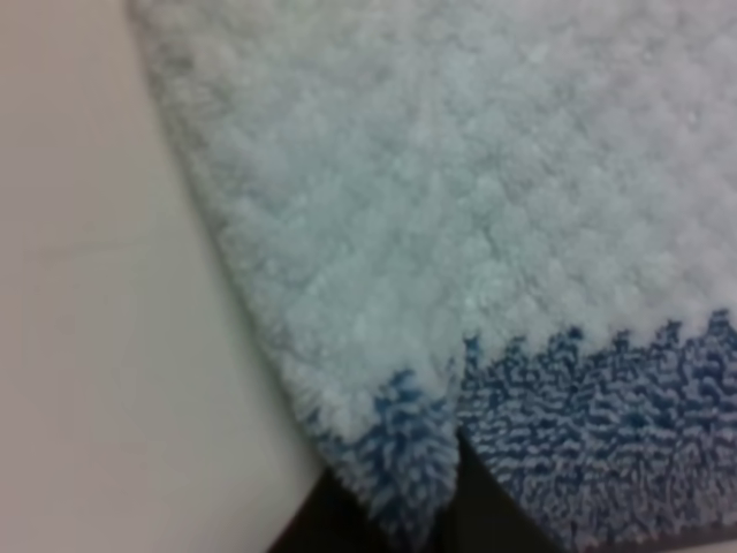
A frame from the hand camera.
How far away from the viewer does the spot at [105, 308] sit? Answer in mm. A rough figure will do. Its depth is about 119 mm.
Range to the spot at [617, 427]? Answer in mm. A rough figure will do. I'd say 112 mm.
Give the depth of the spot at [174, 483] relative to the camera. Answer in mm. A rough figure will do. That's 109 mm.
Calculate the distance from the spot at [118, 380] to the spot at [105, 308]. Answer in mm. A rough figure will do. Roughly 13 mm.
Work out how far the spot at [82, 230] is from the camera's viewpoint. Answer in mm. A rough figure will do. It's about 117 mm away.
how far is the spot at [66, 350] from the spot at [33, 446] in real life
Answer in mm. A rough figure will do. It's about 18 mm.
From this vantage point, how far off is the spot at [33, 446]? Answer in mm. A rough figure will do. 122 mm, roughly.
What's the depth to the spot at [66, 350]? Answer in mm. A rough figure will do. That's 120 mm.
